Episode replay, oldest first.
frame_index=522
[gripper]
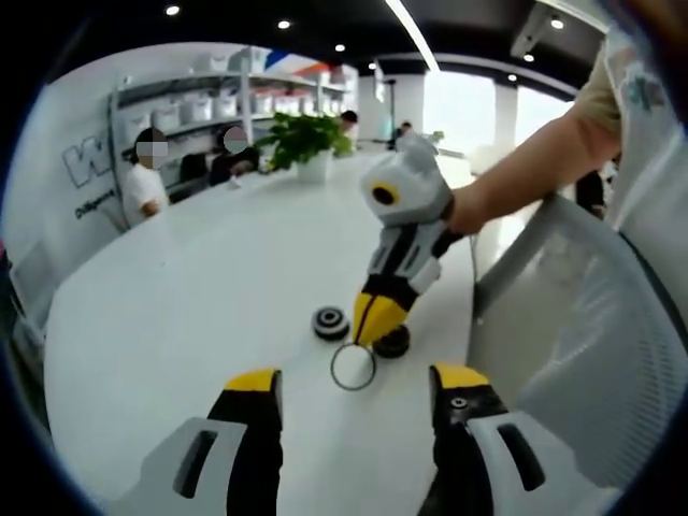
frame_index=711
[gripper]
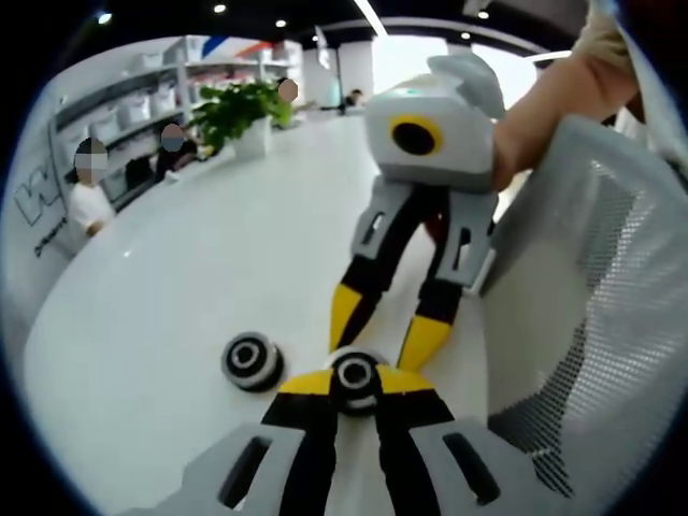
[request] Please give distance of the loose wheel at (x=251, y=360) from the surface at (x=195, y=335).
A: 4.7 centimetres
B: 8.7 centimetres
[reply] B
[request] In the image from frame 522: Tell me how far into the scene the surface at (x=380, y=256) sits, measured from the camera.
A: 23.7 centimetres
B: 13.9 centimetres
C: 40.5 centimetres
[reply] A
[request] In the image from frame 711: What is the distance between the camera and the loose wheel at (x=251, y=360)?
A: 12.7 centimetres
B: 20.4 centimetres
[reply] A
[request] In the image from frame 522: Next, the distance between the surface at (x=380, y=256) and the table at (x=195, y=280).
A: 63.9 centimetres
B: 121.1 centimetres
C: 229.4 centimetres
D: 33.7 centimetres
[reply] D
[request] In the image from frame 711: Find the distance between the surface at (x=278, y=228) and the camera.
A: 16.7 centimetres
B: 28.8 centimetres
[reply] B
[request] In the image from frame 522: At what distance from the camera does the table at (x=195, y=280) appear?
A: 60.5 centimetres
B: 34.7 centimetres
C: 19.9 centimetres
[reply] B
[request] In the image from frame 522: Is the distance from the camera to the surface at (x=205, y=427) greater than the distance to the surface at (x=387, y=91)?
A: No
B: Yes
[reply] A
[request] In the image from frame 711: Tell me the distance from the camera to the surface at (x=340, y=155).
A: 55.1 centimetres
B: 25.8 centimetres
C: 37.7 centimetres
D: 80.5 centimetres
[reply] A
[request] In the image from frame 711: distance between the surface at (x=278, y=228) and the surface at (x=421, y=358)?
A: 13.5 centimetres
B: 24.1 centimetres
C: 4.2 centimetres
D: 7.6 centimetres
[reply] B
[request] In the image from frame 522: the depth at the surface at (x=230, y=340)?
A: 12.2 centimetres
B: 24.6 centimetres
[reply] B
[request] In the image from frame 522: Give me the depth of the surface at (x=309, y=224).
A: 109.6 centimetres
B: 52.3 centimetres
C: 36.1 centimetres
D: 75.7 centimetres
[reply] B
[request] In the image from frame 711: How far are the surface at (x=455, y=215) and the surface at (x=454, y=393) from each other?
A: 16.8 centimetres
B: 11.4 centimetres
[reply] B
